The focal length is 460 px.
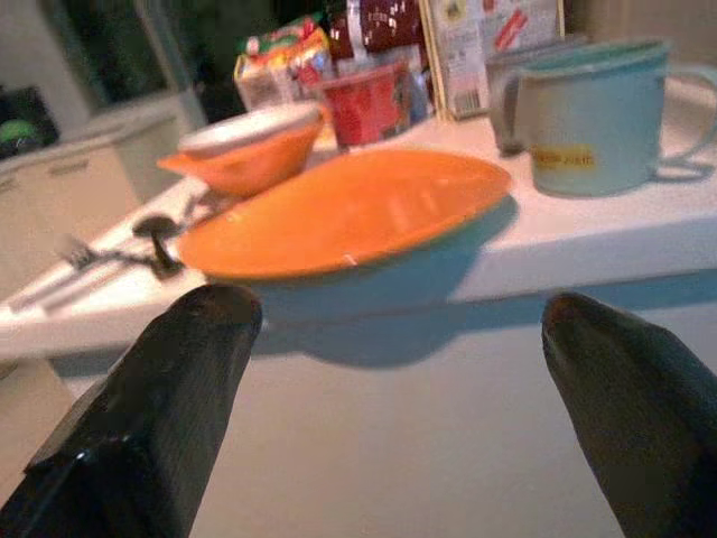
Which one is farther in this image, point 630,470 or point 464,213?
point 464,213

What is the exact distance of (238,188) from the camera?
0.46 meters

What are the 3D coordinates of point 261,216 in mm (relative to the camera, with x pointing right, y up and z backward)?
(-83, 42, -377)

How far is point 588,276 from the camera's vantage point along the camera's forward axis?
0.27m

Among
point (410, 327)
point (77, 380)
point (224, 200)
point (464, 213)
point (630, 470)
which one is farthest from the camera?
point (224, 200)

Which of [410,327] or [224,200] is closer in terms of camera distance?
[410,327]

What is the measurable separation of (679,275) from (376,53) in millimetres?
478

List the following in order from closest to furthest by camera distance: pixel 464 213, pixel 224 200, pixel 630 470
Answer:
pixel 630 470 → pixel 464 213 → pixel 224 200

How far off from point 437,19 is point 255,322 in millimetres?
511

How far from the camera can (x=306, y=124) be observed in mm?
462

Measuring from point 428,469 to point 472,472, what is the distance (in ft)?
0.12

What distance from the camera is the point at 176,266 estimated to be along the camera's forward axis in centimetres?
36.4

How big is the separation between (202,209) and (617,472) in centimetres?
46.2

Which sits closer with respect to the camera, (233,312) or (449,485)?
(233,312)

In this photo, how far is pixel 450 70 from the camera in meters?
0.53

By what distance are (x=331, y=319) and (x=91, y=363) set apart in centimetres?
21.1

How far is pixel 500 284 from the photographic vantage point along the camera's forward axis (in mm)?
276

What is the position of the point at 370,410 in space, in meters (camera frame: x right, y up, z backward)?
(0.007, -0.112, -0.358)

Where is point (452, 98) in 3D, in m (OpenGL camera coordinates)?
(0.108, 0.202, -0.541)

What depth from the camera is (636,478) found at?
0.07 metres

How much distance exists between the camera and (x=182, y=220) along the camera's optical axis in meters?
0.47

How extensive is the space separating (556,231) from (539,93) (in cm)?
8.6

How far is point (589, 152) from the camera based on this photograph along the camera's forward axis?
0.28 m
